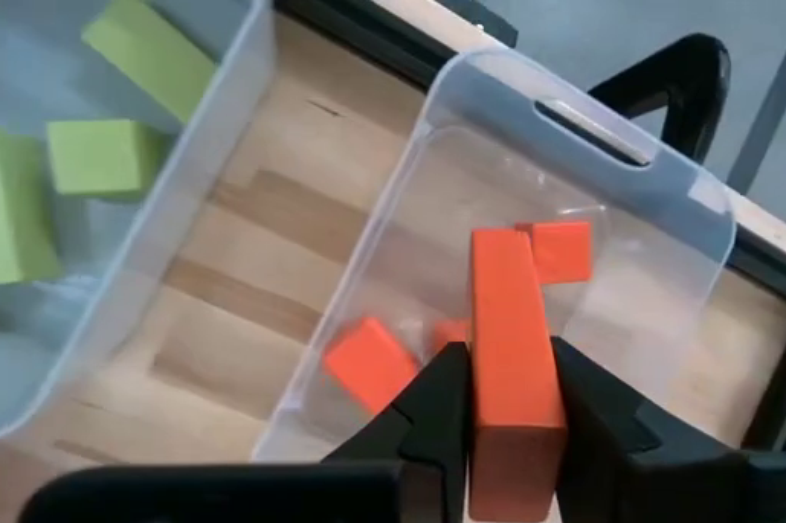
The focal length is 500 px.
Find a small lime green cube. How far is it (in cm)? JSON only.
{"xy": [106, 151], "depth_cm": 19.5}
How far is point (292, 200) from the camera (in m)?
0.244
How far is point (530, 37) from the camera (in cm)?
110.0
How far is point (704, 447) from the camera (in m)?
0.061
